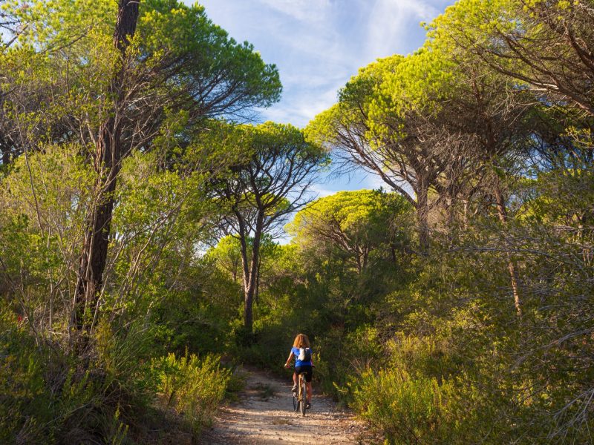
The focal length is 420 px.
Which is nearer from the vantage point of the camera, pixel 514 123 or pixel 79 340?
pixel 79 340

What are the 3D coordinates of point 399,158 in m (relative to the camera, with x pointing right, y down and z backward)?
(3.41, -2.15, -13.90)

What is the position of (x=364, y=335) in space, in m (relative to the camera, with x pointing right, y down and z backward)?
(1.79, 2.99, -10.98)

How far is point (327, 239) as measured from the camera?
20594 mm

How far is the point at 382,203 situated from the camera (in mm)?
19875

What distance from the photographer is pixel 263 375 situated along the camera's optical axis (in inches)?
506

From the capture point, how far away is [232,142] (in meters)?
7.09

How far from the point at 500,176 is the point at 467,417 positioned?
2.44 m

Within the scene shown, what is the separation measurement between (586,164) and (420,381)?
4.20 metres

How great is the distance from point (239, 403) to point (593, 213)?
24.0 ft

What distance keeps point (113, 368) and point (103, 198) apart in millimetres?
2111

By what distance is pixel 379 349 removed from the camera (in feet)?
33.5

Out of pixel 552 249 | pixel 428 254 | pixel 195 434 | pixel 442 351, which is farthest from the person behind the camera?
pixel 442 351

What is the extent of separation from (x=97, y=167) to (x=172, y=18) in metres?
7.72

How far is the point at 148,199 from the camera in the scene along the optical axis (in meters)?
5.37

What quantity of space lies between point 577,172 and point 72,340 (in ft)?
17.9

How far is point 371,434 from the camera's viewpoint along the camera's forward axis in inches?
245

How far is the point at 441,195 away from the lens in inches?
400

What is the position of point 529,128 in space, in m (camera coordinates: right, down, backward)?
(6.28, -2.53, -11.22)

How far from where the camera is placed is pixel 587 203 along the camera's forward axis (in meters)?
3.46

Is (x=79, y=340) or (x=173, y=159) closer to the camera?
(x=79, y=340)

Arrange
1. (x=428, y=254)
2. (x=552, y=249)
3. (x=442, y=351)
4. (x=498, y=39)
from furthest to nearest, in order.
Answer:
(x=442, y=351)
(x=498, y=39)
(x=428, y=254)
(x=552, y=249)

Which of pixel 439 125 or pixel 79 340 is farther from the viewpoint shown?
pixel 439 125
